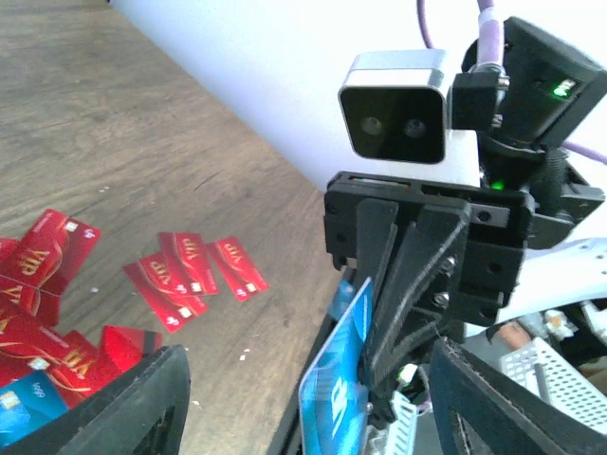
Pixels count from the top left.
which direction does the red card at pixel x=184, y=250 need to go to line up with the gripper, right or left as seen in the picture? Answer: right
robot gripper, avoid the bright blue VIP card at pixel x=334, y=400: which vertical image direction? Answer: up
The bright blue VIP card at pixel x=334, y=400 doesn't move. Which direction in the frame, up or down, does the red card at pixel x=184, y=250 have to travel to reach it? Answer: down
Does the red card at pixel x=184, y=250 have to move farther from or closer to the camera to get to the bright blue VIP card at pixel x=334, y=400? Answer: closer
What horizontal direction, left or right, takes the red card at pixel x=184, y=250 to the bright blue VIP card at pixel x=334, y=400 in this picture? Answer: right
